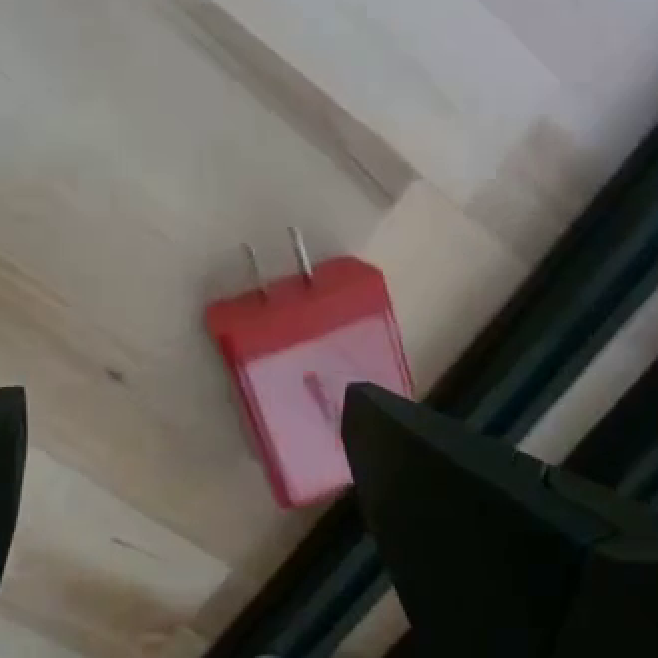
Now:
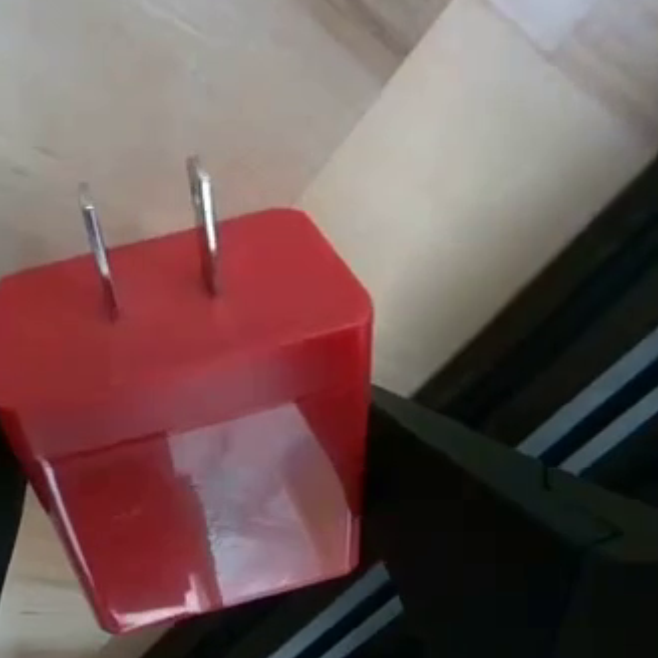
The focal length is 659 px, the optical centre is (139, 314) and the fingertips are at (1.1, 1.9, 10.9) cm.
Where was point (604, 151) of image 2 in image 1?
[503, 264]
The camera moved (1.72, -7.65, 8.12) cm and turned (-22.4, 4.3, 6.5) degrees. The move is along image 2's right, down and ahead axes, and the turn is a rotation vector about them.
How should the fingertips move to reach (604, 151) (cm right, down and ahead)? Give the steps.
Match in image 1: (503, 264)
Lens distortion: small
With the camera's turn undone = (503, 264) rotated by (22.4, -4.3, -6.5) degrees = (458, -54)
Shift in y = -54 - 151 = -205 px
Pixels from centre = -54 - 314 = -368 px
Depth = (focal length * move down - pixels from centre * move ahead) / shift = (659 * (-7.65) - (-368) * 8.12) / (-205) = (-5041.35 - (-2988.16)) / (-205) = -2053.19 / (-205) = 10.0 cm
Right of the camera = (x - centre x) * depth / focal length = (604 - 139) * 10.0 / 659 = 7.1 cm
Down from the camera = (y - centre y) * depth / focal length = (151 - 314) * 10.0 / 659 = -2.5 cm
From the fingertips = (right, down, depth) - fingertips = (7.1, -2.5, 10.0) - (1.1, 1.9, 10.9) = (6.0, -4.4, -0.9) cm
Between the fingers? no
